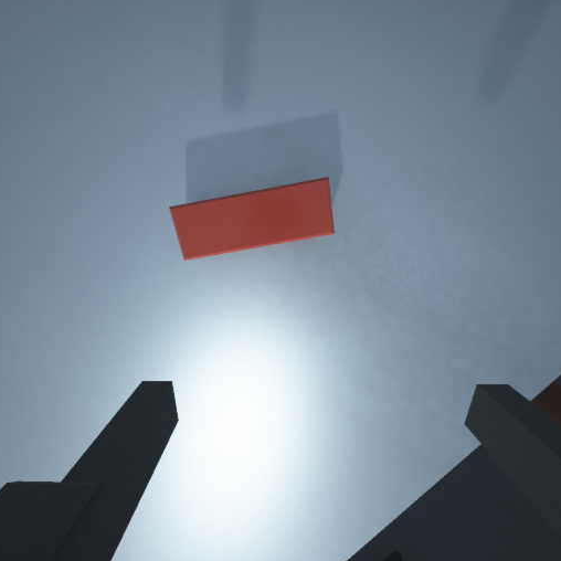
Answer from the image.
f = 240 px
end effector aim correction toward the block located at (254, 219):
Left by 0.03 m / up by 0.06 m.
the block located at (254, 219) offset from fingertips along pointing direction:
0.07 m.
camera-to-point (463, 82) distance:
0.14 m.
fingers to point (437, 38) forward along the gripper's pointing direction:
0.10 m.
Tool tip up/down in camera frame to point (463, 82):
Up.
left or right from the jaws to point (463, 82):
Right.
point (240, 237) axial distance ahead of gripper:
0.07 m.
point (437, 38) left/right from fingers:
Right by 0.07 m.
